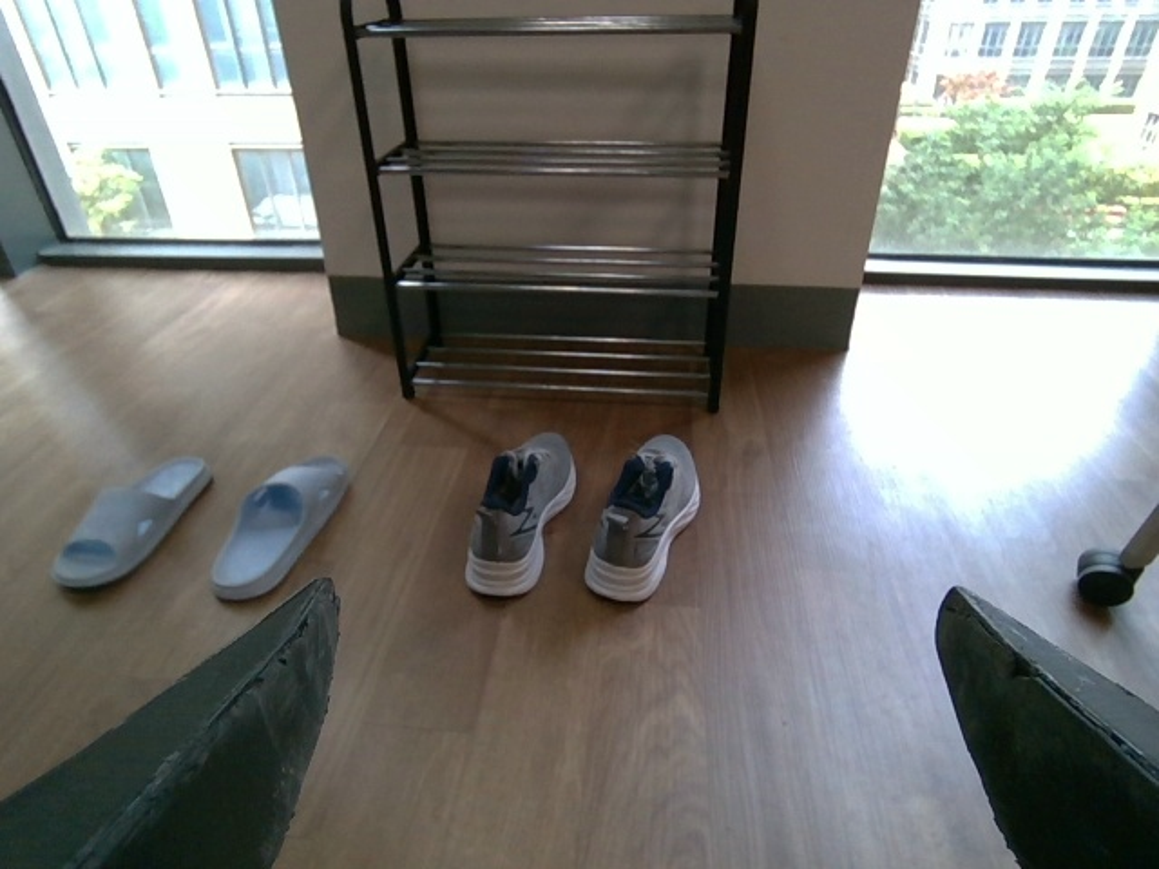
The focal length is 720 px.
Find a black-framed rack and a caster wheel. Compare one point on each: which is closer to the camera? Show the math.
Black-framed rack: at (698, 267), depth ≈ 123.1 cm
Caster wheel: at (1105, 580), depth ≈ 78.5 cm
Depths: 78.5 < 123.1
Answer: caster wheel
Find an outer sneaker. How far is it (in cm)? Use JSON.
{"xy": [654, 502], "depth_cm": 80.1}
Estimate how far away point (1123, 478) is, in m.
0.980
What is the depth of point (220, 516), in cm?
93.5
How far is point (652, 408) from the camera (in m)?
1.164
